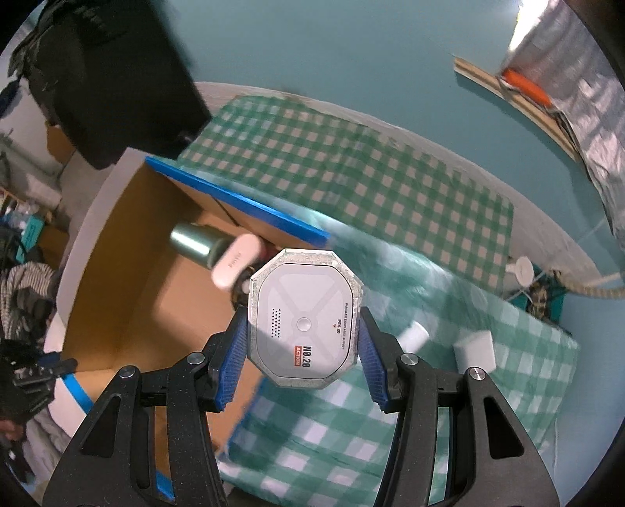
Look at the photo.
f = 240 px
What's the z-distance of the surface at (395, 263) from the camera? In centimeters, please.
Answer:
Roughly 26.8 cm.
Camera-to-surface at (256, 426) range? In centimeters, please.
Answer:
Somewhere near 23.2 cm.
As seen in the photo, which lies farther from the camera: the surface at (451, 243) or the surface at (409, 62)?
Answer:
I think the surface at (451, 243).
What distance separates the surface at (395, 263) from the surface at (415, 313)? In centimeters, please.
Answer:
Somewhere around 6.3 cm.
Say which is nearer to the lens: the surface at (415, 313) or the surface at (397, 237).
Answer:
It's the surface at (415, 313).
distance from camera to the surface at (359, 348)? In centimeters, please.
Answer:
Estimated at 10.0 cm.
